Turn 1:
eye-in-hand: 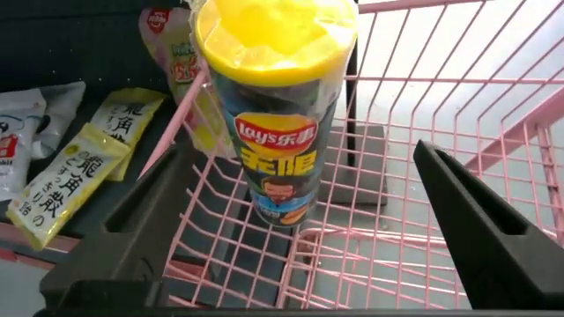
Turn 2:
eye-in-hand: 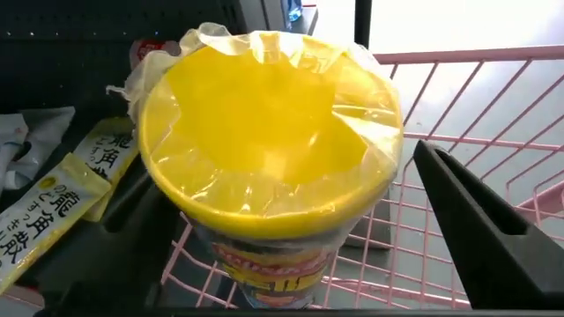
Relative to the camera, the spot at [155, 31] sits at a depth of 343 mm.
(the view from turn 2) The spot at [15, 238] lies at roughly 403 mm from the camera.
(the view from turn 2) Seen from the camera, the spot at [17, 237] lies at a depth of 404 mm.
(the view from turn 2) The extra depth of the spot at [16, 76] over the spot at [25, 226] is 119 mm.
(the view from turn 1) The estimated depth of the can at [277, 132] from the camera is 142 mm.
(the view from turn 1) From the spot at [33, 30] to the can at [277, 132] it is 612 mm.
